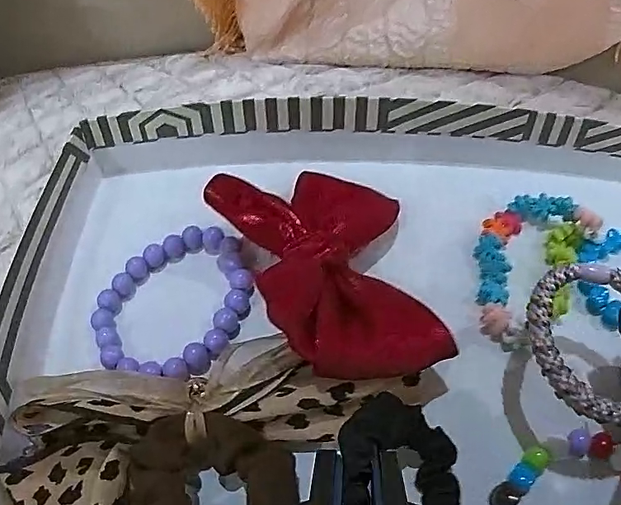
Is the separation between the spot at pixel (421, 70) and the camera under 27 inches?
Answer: yes
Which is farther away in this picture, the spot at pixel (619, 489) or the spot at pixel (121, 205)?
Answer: The spot at pixel (121, 205), I'd say.
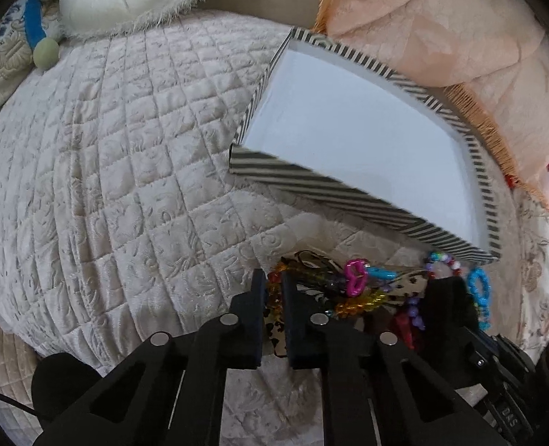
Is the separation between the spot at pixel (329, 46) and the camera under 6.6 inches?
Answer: no
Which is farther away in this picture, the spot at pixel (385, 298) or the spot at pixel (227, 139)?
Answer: The spot at pixel (227, 139), I'd say.
